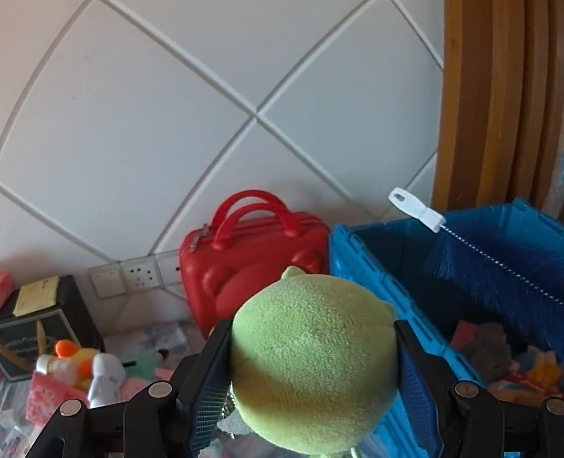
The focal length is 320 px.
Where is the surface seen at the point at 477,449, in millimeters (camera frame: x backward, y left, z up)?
(-49, -41, -48)

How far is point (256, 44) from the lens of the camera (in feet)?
1.833

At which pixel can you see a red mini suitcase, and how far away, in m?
[252, 259], 0.570 m

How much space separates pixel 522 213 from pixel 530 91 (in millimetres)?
410

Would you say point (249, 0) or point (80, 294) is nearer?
point (249, 0)

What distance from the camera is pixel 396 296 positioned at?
0.317m

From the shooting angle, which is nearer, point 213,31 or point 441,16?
point 213,31

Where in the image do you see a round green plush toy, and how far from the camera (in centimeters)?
(313, 365), 8.9 centimeters

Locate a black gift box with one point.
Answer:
(31,328)

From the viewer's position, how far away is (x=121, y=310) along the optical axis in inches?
27.30

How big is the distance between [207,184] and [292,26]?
0.367 m

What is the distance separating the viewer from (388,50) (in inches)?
25.02

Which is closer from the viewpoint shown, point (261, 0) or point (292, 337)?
point (292, 337)

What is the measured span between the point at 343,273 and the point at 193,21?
20.56 inches

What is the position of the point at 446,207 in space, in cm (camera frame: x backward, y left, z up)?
(-73.3, -40.7, 5.7)

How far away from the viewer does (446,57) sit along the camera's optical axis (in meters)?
0.604

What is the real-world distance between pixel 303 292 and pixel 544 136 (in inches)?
40.80

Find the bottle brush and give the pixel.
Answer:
[556,297]

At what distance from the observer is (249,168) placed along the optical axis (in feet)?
2.188

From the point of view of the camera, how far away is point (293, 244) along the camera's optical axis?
58.8 centimetres

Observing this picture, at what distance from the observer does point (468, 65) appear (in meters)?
0.577

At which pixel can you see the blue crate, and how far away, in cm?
[374, 259], 37.1 cm
